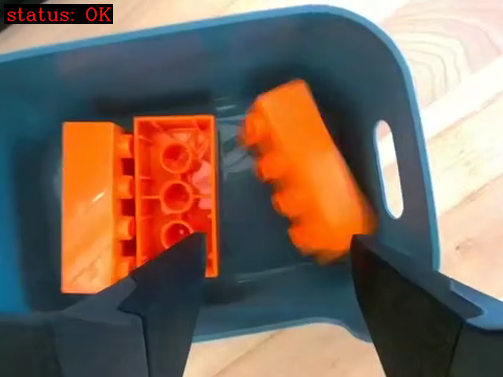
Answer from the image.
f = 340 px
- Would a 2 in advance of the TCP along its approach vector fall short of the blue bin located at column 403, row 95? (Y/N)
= N
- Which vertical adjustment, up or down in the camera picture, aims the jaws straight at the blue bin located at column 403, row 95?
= up
